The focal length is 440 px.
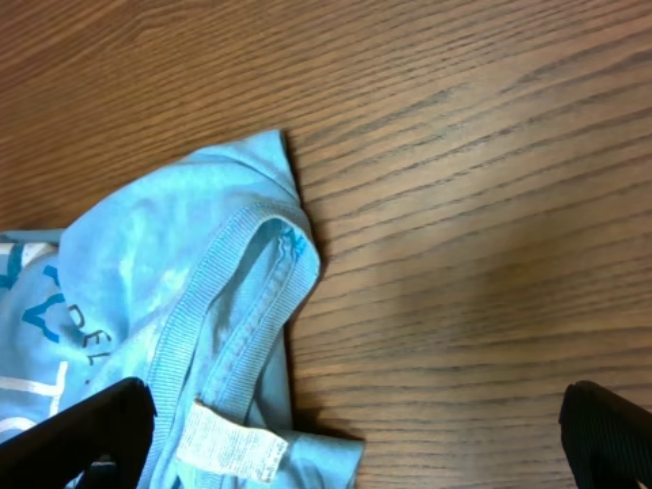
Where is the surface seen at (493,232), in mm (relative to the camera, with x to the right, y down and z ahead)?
(79, -5, 202)

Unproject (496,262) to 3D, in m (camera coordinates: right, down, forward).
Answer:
(0.080, 0.009, 0.202)

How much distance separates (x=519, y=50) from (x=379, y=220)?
100 millimetres

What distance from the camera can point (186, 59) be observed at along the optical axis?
0.25m

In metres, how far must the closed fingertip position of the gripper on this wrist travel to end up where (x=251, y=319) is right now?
0.13

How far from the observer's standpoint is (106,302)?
237mm

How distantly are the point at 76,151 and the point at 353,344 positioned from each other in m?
0.20

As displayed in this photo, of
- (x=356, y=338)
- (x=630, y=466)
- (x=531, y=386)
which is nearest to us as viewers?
(x=630, y=466)

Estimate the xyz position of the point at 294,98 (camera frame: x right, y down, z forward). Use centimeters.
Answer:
(-1.6, -7.5, 22.8)

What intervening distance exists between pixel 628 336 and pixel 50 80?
0.34m

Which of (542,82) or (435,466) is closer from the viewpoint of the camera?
(542,82)

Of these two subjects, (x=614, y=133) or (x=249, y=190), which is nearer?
(x=614, y=133)

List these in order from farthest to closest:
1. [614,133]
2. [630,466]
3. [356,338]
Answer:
[356,338], [614,133], [630,466]

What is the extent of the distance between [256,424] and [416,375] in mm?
83

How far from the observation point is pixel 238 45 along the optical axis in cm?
23.5

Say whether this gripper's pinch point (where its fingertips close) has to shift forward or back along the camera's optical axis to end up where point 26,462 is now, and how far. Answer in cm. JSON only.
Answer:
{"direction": "back", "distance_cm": 3.1}

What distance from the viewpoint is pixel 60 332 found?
24.5cm

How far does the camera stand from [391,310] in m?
0.22

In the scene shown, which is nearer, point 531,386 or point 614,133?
point 614,133

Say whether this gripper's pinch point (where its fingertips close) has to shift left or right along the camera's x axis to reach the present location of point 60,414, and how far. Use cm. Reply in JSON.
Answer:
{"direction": "left", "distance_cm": 5.1}

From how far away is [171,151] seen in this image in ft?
0.83

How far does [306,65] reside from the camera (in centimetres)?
22.4

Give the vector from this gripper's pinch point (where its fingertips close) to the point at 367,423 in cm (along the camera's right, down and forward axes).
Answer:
(1.6, 6.0, 13.7)

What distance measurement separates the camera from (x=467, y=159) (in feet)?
0.66

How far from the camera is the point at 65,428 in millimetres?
72

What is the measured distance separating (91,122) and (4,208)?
90 mm

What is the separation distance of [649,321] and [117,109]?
0.30 metres
